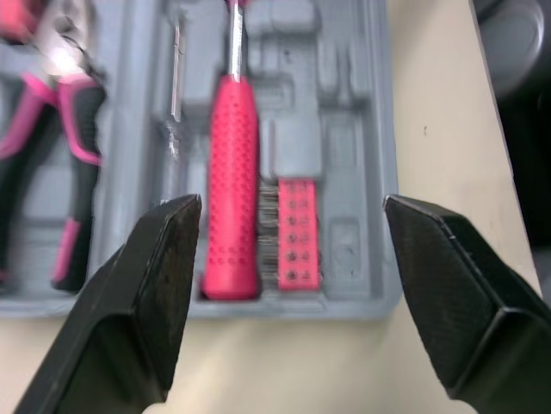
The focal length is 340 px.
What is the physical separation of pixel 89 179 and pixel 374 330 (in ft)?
0.476

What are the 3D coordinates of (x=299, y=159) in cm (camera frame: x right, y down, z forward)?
(1.0, -2.2, 15.2)

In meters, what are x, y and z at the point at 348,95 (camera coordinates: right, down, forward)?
(0.036, -0.056, 0.167)

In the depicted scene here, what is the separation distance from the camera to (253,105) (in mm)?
163

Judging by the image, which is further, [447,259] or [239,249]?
[239,249]

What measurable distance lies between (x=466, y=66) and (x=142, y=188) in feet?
0.593

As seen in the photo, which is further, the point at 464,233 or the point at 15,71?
the point at 15,71

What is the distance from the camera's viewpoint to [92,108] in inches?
6.15

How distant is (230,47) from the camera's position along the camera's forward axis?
0.167 meters

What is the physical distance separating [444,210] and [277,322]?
100 mm

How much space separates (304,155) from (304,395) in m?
0.105

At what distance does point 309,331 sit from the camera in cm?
15.1

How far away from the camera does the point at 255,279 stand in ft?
0.466

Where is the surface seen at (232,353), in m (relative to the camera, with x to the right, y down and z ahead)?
(-0.020, 0.065, 0.151)

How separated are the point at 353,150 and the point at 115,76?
119 mm

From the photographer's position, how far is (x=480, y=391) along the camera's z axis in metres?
0.063

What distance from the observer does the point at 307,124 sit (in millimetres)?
159

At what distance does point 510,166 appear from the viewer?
0.167 meters

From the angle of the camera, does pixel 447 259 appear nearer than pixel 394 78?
Yes

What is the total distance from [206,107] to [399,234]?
0.116m

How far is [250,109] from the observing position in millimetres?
158
